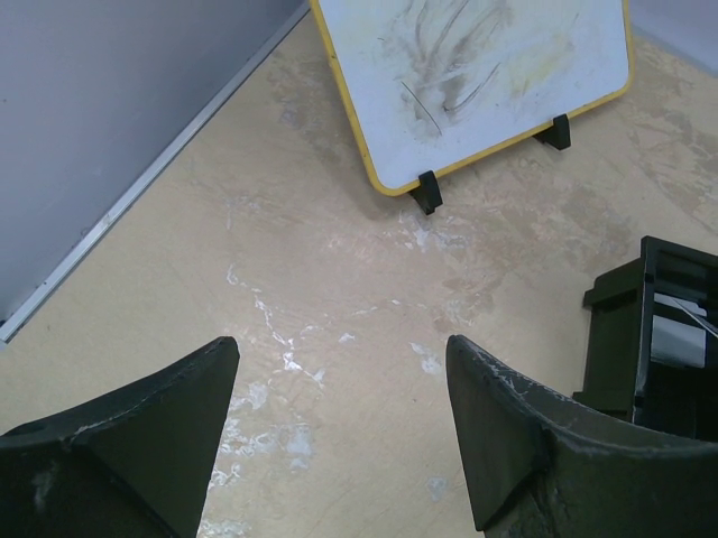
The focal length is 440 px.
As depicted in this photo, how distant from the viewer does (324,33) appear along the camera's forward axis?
317 mm

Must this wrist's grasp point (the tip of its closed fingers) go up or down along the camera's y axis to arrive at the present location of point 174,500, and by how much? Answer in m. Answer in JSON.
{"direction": "down", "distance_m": 0.026}

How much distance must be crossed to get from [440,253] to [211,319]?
0.20 m

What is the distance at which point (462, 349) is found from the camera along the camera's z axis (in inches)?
5.04

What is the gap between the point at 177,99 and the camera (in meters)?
0.39

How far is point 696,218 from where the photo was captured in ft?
1.39

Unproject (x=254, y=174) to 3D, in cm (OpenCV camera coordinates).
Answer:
(-10.0, -8.9, 39.3)

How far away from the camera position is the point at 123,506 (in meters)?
0.07

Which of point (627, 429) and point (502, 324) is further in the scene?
point (502, 324)

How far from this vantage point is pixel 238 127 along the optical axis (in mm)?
405

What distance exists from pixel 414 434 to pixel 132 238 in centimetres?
28.3

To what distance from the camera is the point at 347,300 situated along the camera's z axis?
36.7 centimetres

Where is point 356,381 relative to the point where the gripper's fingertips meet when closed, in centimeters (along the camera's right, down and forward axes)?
(0.1, 6.2, 20.1)

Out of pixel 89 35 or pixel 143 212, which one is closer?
pixel 89 35

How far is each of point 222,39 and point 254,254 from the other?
206 millimetres

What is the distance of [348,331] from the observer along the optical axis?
14.18 inches

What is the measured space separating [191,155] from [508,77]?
0.953ft

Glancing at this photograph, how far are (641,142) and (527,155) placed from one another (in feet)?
0.41

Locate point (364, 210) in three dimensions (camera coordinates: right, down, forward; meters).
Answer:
(-0.001, -0.056, 0.392)

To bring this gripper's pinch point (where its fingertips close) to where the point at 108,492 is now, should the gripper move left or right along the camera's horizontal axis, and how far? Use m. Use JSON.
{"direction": "left", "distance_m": 0.034}

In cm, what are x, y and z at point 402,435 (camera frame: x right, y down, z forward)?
(2.9, 12.7, 34.1)

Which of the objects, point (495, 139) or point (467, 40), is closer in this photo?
point (467, 40)

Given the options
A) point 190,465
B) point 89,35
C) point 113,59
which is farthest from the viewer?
point 113,59

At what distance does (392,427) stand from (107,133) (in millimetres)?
326

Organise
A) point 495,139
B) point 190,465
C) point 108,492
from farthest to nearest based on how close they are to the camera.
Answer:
point 495,139, point 190,465, point 108,492

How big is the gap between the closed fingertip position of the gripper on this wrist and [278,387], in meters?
0.21

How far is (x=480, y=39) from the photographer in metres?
0.36
